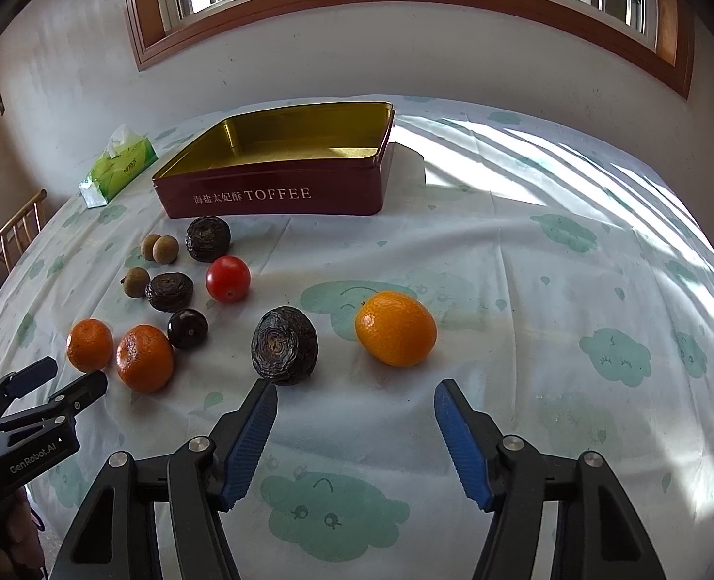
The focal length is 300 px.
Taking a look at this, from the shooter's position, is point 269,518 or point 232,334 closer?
point 269,518

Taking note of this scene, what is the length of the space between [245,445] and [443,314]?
13.5cm

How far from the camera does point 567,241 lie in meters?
0.209

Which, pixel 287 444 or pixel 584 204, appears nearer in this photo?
pixel 287 444

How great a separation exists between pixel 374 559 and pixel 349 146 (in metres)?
0.381

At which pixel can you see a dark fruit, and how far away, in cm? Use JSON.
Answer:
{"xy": [283, 346], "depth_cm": 14.0}

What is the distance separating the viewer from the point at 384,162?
23.6cm

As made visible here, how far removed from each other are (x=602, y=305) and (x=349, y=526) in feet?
0.715

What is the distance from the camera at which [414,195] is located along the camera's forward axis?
0.256 m

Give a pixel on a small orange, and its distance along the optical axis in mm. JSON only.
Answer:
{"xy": [395, 328], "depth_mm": 137}

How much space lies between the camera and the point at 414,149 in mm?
322

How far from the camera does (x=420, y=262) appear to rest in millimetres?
202

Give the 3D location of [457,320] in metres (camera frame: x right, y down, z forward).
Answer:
(0.060, 0.017, 0.169)

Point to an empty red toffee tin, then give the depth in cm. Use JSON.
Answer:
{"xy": [280, 191], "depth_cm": 23.2}

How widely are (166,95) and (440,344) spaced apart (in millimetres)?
1043

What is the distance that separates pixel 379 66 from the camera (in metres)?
0.533

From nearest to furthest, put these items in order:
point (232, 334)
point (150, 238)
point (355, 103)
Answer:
1. point (232, 334)
2. point (150, 238)
3. point (355, 103)

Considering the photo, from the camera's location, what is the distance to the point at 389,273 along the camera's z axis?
19.7 centimetres

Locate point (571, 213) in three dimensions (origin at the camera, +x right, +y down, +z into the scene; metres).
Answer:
(0.213, -0.080, 0.235)

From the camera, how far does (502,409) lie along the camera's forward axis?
0.132 metres
